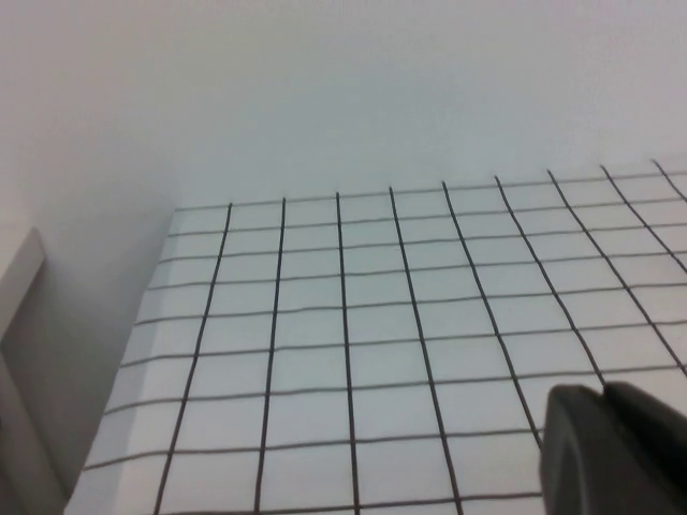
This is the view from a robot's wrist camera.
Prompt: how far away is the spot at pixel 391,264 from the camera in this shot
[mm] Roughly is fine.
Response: 579

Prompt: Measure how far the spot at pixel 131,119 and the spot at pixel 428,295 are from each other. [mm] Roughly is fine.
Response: 316

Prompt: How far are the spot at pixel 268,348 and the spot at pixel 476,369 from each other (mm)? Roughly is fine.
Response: 150

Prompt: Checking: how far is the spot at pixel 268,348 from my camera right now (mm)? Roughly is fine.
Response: 482

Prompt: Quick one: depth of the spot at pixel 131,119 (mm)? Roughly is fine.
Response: 601

